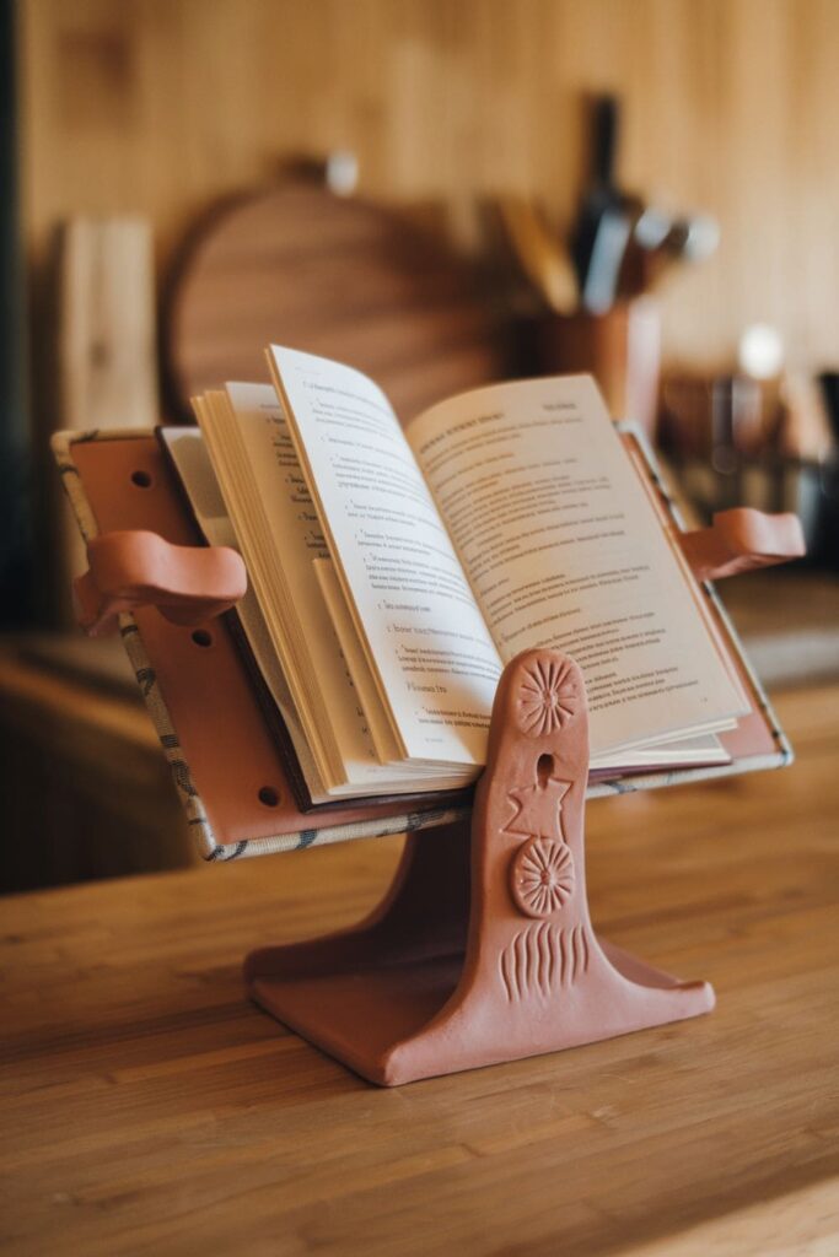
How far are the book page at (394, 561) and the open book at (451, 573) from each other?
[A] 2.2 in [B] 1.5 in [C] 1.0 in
[B]
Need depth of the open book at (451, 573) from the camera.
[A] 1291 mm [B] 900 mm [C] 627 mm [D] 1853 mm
[B]
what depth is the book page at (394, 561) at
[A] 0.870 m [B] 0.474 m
[A]
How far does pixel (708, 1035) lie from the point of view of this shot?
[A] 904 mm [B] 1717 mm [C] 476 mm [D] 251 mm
[A]
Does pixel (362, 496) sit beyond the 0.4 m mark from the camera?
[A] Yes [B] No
[A]
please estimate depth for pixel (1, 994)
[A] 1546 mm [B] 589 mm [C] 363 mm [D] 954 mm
[D]
